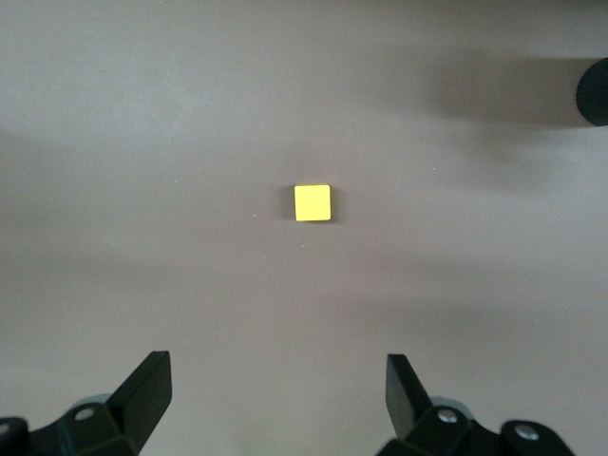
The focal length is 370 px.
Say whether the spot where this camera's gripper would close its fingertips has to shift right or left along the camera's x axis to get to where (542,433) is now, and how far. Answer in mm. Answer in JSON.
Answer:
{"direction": "right", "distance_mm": 72}

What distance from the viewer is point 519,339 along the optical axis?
608 mm

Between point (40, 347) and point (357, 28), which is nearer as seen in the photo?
point (357, 28)

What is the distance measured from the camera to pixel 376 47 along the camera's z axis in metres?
0.528

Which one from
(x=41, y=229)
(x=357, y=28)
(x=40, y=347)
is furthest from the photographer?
(x=40, y=347)

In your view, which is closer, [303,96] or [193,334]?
[303,96]

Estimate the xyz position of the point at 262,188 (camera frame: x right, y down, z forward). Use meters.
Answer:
(-0.067, -0.063, 0.568)

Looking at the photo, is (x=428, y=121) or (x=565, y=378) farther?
(x=565, y=378)

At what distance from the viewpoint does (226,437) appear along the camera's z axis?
65.0cm

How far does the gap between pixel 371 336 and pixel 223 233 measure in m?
0.297

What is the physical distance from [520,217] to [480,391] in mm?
306

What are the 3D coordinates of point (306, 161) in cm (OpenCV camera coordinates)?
(0.0, -10.4, 56.0)

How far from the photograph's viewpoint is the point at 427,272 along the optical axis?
0.589 meters

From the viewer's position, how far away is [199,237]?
1.915 ft

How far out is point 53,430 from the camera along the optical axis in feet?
0.341

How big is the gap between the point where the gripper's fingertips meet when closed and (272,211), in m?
0.422

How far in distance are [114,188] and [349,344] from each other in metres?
0.453

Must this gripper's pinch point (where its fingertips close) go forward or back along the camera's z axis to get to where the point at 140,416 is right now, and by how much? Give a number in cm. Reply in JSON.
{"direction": "back", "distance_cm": 4.1}

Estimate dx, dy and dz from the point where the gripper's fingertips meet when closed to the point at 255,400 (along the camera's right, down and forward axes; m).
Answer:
(-0.078, 0.237, 0.472)

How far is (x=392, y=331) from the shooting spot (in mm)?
609

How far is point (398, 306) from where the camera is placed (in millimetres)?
600

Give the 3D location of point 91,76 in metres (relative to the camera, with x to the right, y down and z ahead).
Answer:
(-0.319, -0.227, 0.541)

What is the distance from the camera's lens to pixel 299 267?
23.26 inches

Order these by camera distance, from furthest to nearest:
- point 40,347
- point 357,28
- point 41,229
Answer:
point 40,347
point 41,229
point 357,28

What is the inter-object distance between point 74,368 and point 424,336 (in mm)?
600

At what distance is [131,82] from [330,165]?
0.320m

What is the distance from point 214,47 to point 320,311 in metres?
0.434
